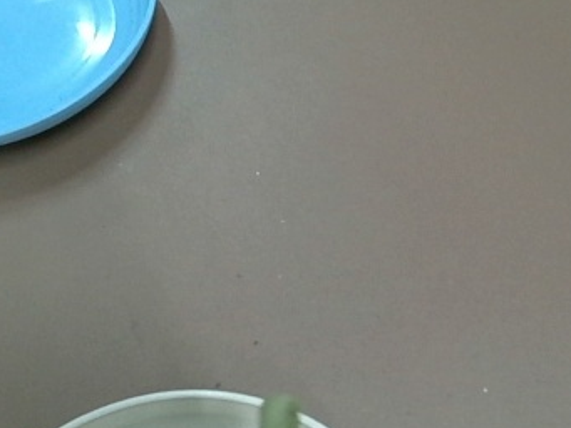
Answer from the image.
- pixel (x=548, y=71) depth value: 37.3 centimetres
- depth of pixel (x=357, y=193): 33.7 centimetres
- pixel (x=548, y=71) ↔ pixel (x=258, y=17) distance: 17.7 centimetres
- 3D distance between pixel (x=44, y=343) and pixel (x=303, y=259): 12.6 centimetres
- measured distance pixel (x=529, y=264) to pixel (x=307, y=224): 11.2 centimetres
- depth at pixel (x=529, y=264): 31.2 centimetres
